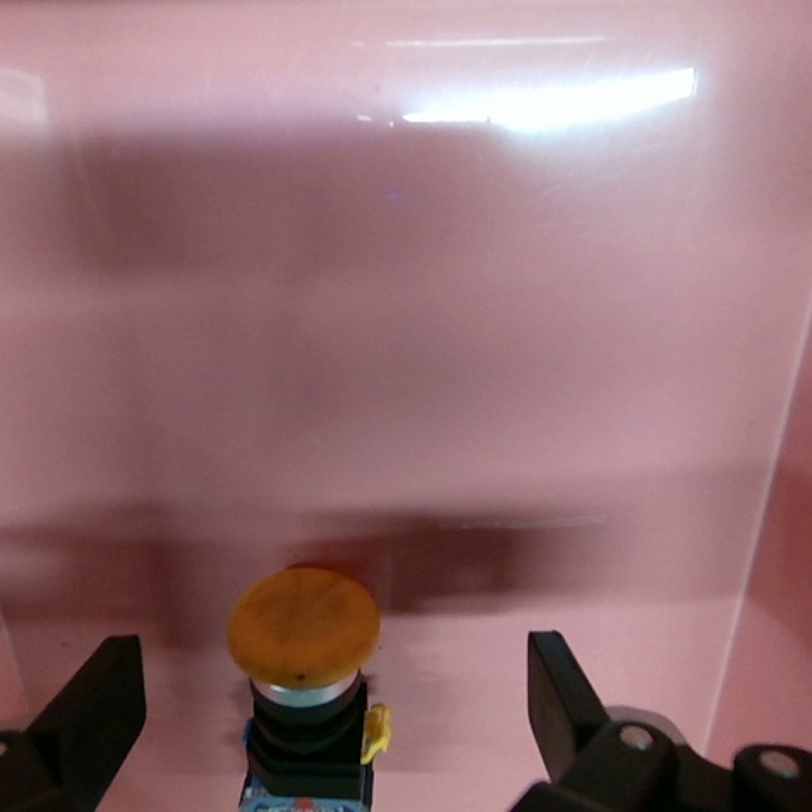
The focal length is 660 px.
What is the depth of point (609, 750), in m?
0.102
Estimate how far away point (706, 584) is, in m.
0.179
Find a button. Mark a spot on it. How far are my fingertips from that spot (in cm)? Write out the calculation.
Where the fingertips would meet: pixel (336, 647), depth ≈ 16.4 cm
Button: pixel (307, 650), depth ≈ 16.1 cm
Ahead = object depth − fingertip depth = 16.1 − 16.4 = -0.3 cm
Right of the fingertips ≈ -0.7 cm
Down from the fingertips ≈ 0.0 cm
Total distance = √(ahead² + right² + down²) = √((-0.3)² + (-0.7)² + 0.0²) = 0.8 cm
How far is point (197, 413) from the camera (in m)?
0.168
